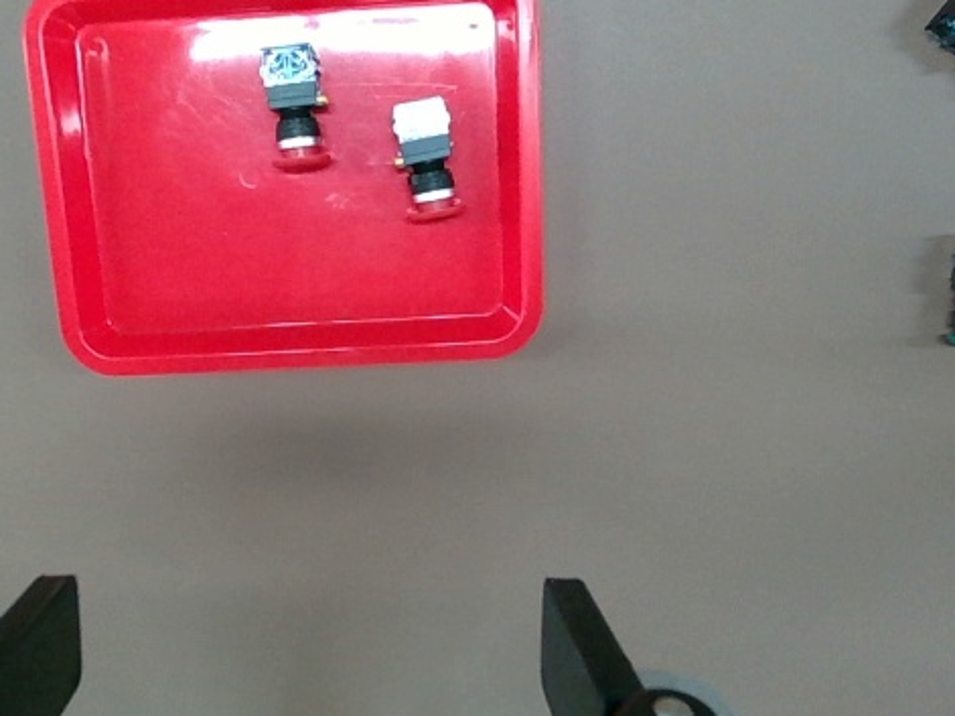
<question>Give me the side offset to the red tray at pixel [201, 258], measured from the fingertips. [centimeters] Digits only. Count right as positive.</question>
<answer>-10.5</answer>
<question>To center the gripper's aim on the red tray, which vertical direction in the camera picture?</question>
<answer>up</answer>
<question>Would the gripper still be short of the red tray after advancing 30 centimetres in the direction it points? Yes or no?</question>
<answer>Yes</answer>
